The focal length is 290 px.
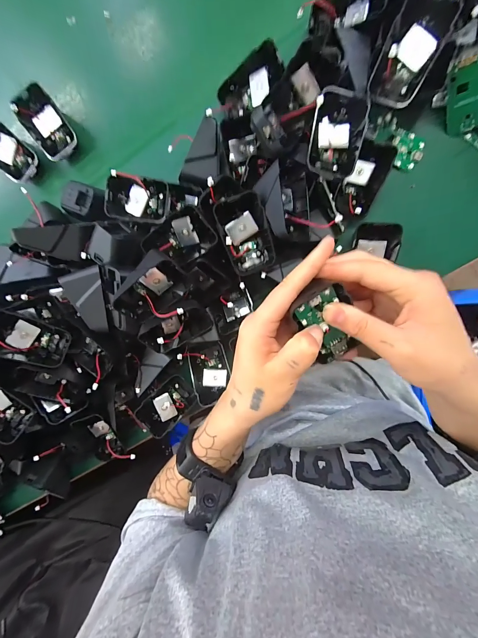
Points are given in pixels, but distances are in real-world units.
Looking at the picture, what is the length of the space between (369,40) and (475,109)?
119 mm

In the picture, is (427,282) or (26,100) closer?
(427,282)

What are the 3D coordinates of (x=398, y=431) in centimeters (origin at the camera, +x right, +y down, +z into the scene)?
(15.2, 10.8, 27.5)

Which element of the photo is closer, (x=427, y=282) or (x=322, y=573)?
(x=322, y=573)

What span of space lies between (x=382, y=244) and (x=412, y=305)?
12.4cm

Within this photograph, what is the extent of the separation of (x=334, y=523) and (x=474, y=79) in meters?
0.391

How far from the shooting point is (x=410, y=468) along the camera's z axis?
23.2cm

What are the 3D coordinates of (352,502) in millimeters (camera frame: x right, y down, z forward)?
(85, 138, 216)

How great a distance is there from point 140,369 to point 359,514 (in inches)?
9.72

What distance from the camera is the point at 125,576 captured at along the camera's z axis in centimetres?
22.8

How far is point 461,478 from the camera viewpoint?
21.1cm

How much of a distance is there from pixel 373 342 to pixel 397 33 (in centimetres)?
26.7

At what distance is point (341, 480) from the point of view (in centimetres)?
23.4

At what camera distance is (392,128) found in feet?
0.982

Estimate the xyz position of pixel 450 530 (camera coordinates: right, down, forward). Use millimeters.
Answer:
(133, 133, 181)

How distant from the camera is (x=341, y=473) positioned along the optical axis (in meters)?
0.241

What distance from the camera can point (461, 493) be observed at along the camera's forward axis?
204 mm

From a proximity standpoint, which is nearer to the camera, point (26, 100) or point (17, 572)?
point (26, 100)

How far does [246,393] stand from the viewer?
22.4 cm

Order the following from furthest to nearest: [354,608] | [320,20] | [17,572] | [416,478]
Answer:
1. [17,572]
2. [320,20]
3. [416,478]
4. [354,608]

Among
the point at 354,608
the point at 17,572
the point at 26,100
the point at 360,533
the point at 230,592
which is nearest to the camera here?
the point at 354,608

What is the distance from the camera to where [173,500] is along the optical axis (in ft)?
0.986

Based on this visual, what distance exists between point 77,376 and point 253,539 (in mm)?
241
